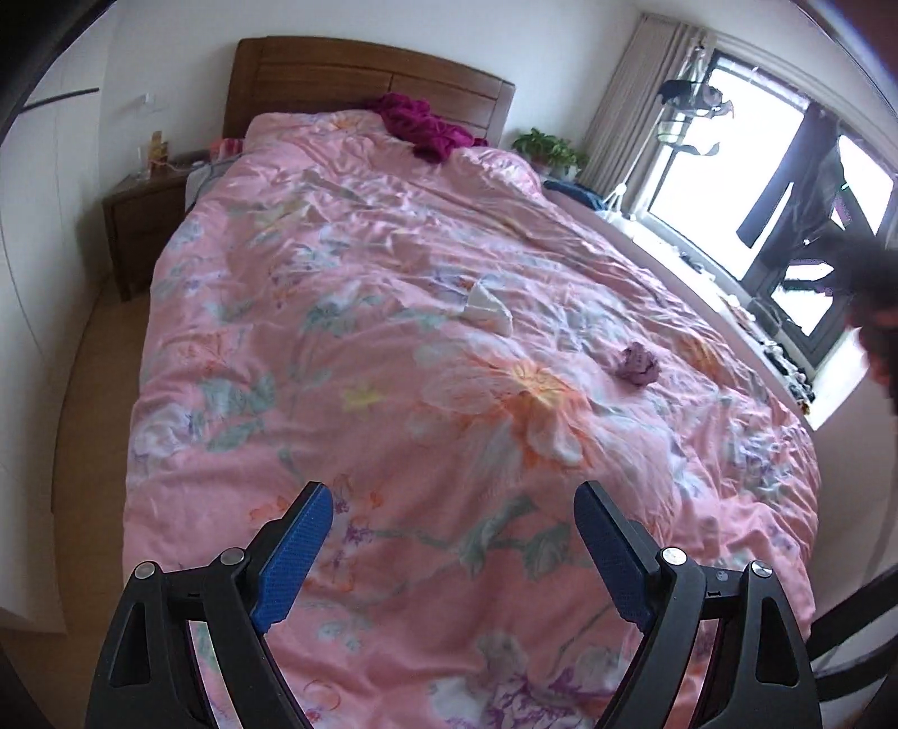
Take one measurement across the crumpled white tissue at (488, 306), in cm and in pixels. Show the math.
Physical size ≈ 5.9 cm
Edge pixels: (467, 296), (512, 318)
Size in pixels = sqrt((512 - 467)^2 + (318 - 296)^2) = 50 px
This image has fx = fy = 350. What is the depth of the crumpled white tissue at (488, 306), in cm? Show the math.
Depth = focal length * physical size / size in pixels = 350 * 5.9 / 50 = 41.3 cm
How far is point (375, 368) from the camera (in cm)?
33.2
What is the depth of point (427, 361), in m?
0.323
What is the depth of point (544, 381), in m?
0.316
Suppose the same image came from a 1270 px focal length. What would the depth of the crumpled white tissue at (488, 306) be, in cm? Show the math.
Depth = focal length * physical size / size in pixels = 1270 * 5.9 / 50 = 149.9 cm
